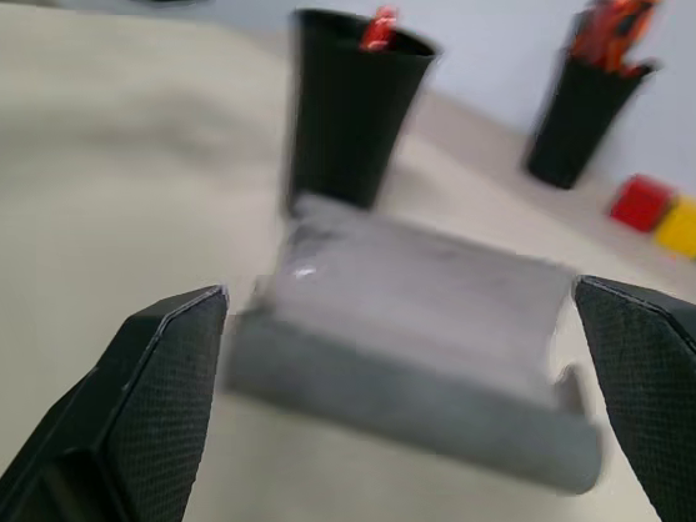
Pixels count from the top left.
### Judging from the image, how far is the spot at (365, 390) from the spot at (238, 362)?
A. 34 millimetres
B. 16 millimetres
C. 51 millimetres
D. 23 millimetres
C

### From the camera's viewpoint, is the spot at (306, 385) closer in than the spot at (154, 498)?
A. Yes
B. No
B

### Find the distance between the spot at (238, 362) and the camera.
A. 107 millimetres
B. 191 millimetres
B

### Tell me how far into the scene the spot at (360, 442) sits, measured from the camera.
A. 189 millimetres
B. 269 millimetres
A

